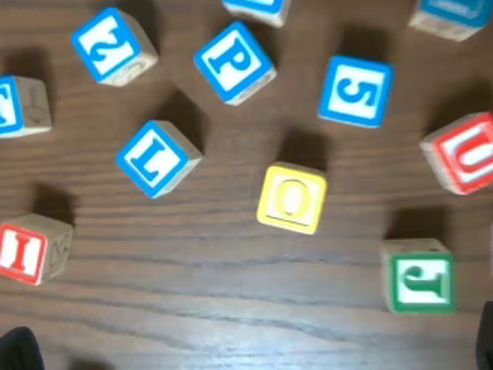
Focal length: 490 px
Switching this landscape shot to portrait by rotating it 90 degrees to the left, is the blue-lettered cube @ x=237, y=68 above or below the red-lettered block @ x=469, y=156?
Below.

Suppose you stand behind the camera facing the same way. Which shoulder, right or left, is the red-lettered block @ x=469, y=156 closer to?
Right.

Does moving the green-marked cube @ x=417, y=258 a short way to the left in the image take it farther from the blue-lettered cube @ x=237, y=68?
No.

